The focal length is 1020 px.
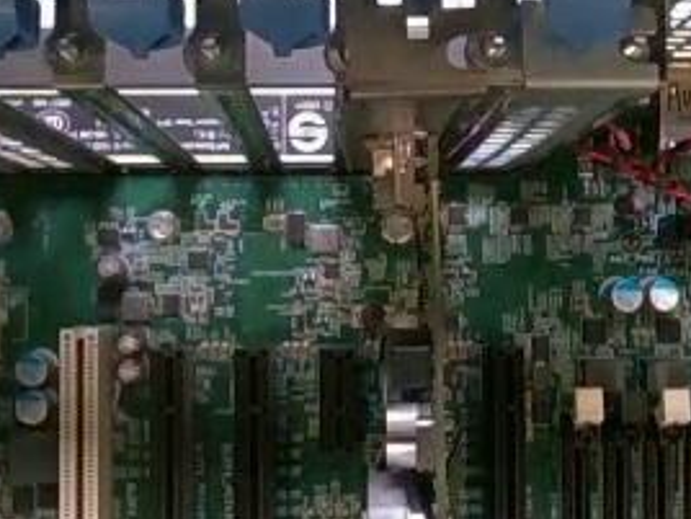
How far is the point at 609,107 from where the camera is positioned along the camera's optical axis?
0.16 meters

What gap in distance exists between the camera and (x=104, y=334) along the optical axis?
0.24 m

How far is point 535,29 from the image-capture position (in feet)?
0.48

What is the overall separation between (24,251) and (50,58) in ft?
0.39

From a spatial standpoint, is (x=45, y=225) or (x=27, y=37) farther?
(x=45, y=225)

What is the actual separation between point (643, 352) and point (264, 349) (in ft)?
0.31

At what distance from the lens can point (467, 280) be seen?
256 millimetres

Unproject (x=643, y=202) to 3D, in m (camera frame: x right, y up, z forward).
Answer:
(0.073, 0.014, 0.249)

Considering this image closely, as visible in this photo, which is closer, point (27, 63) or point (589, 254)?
point (27, 63)

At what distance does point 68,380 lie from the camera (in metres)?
0.24

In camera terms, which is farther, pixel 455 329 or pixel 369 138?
pixel 455 329

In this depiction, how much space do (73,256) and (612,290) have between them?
0.13m

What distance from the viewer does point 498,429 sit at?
24.6 cm

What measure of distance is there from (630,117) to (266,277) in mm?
97

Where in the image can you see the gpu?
[403, 468]

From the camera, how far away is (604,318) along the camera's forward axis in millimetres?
255

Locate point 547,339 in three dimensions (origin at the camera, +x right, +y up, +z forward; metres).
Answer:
(0.051, -0.020, 0.255)

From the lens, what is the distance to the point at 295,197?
0.26 m
